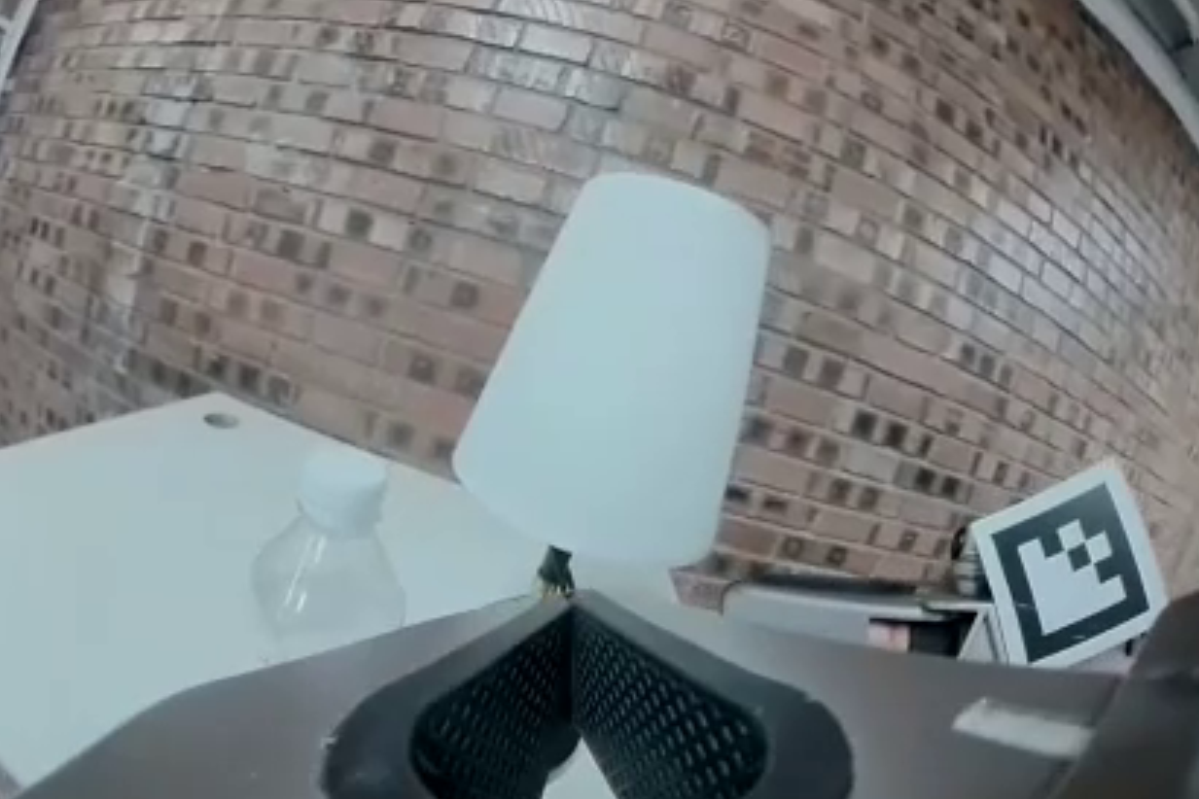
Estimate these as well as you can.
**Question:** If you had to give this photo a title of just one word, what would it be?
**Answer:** Lamp

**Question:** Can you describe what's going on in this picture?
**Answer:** A dark gripper with its textured fingers closed together is in front of a lamp with a pale shade. A clear plastic bottle with a white cap stands on a white table to the left, and a black-and-white marker board is off to the right. A brick wall fills the background.

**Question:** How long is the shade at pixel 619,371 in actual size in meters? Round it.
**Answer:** 0.17 m

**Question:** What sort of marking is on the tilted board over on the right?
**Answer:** It has a blocky black-and-white square pattern, like a fiducial marker.

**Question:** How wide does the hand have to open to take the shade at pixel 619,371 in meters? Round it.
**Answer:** 0.12 m

